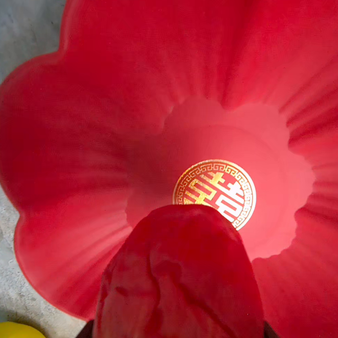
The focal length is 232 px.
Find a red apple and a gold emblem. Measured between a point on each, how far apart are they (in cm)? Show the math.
Red apple: pixel (180, 300), depth: about 7.0 cm
Gold emblem: pixel (214, 192), depth: about 16.9 cm
Offset in the image plane: about 4.2 cm
Depth offset = 16.9 - 7.0 = 9.9 cm
Straight-line distance = sqrt(offset in the image plane^2 + depth offset^2) = sqrt(4.2^2 + 9.9^2) = 10.8 cm
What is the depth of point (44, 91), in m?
0.110
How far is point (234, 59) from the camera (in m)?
0.120
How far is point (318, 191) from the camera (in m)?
0.158
